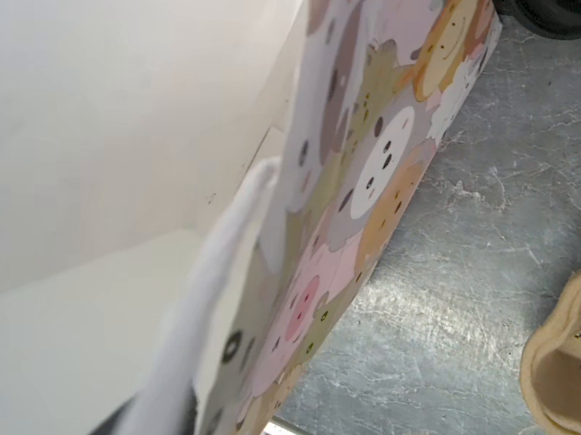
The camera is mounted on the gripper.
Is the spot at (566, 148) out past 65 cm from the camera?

No.

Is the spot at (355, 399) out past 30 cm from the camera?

Yes.

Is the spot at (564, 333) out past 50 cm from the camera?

No.

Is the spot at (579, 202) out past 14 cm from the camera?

Yes.

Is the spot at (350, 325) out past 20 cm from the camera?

Yes.

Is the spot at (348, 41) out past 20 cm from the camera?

No.

